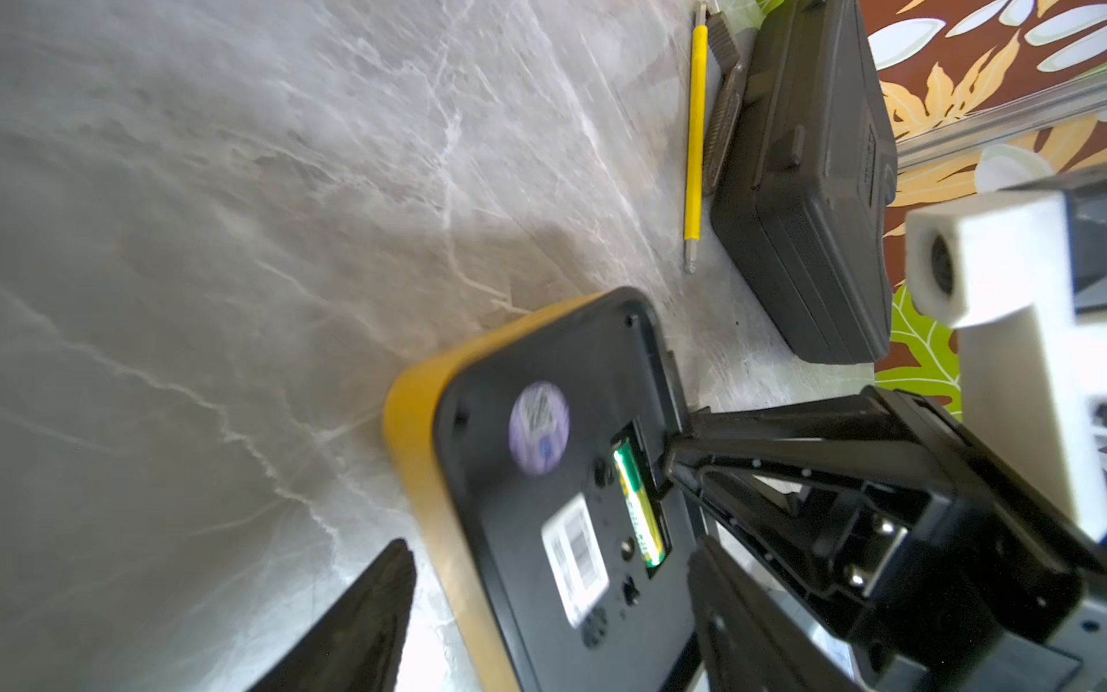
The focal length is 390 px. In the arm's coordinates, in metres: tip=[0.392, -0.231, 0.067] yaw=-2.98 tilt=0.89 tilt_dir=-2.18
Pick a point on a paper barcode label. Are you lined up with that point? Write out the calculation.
Paper barcode label: at (571, 544)
Spot straight below the gripper: (512, 543)
Error right in the picture ≈ 0.023 m
Error up in the picture ≈ -0.006 m
Picture right, in the arm's axes = (cos(yaw), sin(yaw)) = (cos(-2.98), sin(-2.98)) = (-0.987, -0.161)
Picture up, in the arm's axes = (-sin(yaw), cos(yaw)) = (0.161, -0.987)
Move = error right · picture right + error up · picture up = 0.023 · (-0.987, -0.161) + (-0.006) · (0.161, -0.987) = (-0.024, 0.002) m
Target = tip + move = (0.392, -0.231) + (-0.024, 0.002) = (0.368, -0.229) m
Distance to move = √((-0.024)² + 0.002²) = 0.024 m
Lined up (within 0.02 m)? 0.024 ≥ 0.02, so no
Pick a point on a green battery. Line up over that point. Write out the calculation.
Green battery: at (647, 529)
Spot straight below the gripper: (512, 543)
Error right in the picture ≈ 0.062 m
Error up in the picture ≈ -0.009 m (measured in the arm's xy plane; from this camera angle, the point appears above the landing spot)
Picture right, in the arm's axes = (cos(yaw), sin(yaw)) = (cos(-2.98), sin(-2.98)) = (-0.987, -0.161)
Picture up, in the arm's axes = (-sin(yaw), cos(yaw)) = (0.161, -0.987)
Move = error right · picture right + error up · picture up = 0.062 · (-0.987, -0.161) + (-0.009) · (0.161, -0.987) = (-0.063, -0.001) m
Target = tip + move = (0.392, -0.231) + (-0.063, -0.001) = (0.329, -0.232) m
Distance to move = √((-0.063)² + (-0.001)²) = 0.063 m
Lined up before the move (within 0.02 m)? 0.063 ≥ 0.02, so no
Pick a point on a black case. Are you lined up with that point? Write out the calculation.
Black case: at (805, 193)
Spot straight below the gripper: (512, 543)
Error right in the picture ≈ 0.180 m
Error up in the picture ≈ 0.144 m
Picture right, in the arm's axes = (cos(yaw), sin(yaw)) = (cos(-2.98), sin(-2.98)) = (-0.987, -0.161)
Picture up, in the arm's axes = (-sin(yaw), cos(yaw)) = (0.161, -0.987)
Move = error right · picture right + error up · picture up = 0.180 · (-0.987, -0.161) + 0.144 · (0.161, -0.987) = (-0.154, -0.171) m
Target = tip + move = (0.392, -0.231) + (-0.154, -0.171) = (0.238, -0.402) m
Distance to move = √((-0.154)² + (-0.171)²) = 0.230 m
Lined up (within 0.02 m)? 0.230 ≥ 0.02, so no
